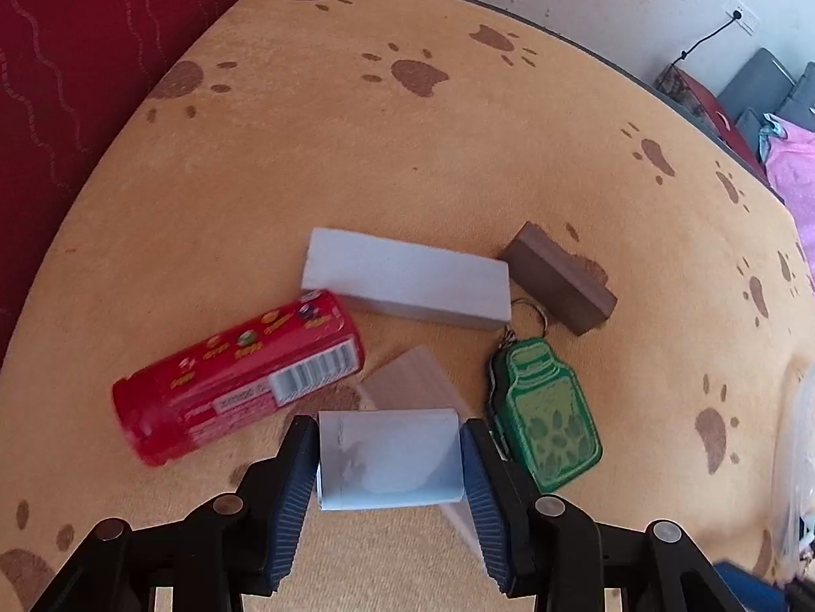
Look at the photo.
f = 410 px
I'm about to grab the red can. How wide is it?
A gripper closing on the red can needs an opening of about 3.2 centimeters.

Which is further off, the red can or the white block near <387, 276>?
Checking the red can against the white block near <387, 276>, the farther from the camera turns out to be the white block.

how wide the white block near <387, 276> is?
The span of the white block near <387, 276> from edge to edge is 3.2 centimeters.

